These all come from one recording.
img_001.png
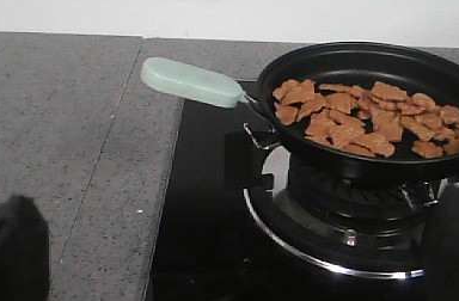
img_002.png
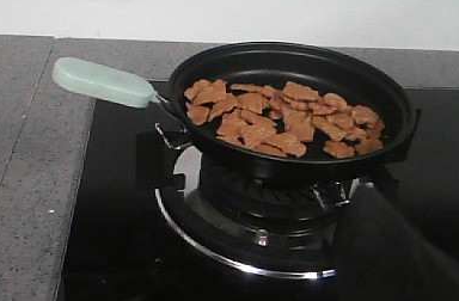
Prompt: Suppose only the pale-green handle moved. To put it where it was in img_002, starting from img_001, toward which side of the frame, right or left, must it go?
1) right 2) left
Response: 2

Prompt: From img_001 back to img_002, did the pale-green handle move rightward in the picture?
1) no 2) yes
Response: 1

